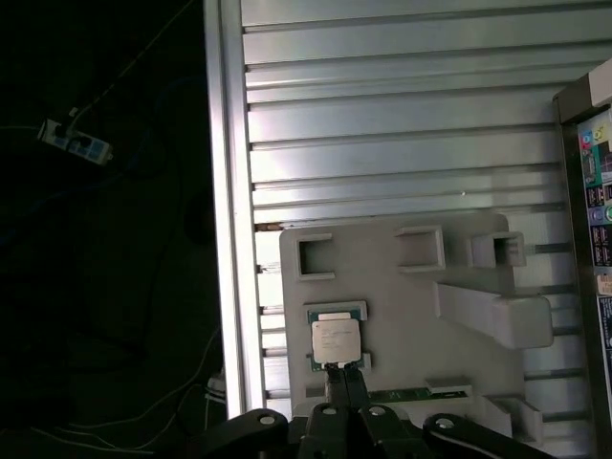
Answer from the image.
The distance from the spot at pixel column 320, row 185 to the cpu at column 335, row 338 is 14.4 cm.
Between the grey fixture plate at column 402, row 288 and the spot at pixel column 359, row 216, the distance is 7.9 cm.
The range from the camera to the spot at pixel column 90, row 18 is 121.9 cm.
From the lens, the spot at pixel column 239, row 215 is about 36.9 cm away.
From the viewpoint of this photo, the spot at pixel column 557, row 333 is 35.6 cm away.
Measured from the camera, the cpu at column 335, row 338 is 34.0 cm away.
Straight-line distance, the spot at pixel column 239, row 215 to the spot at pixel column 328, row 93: 14.9 cm.
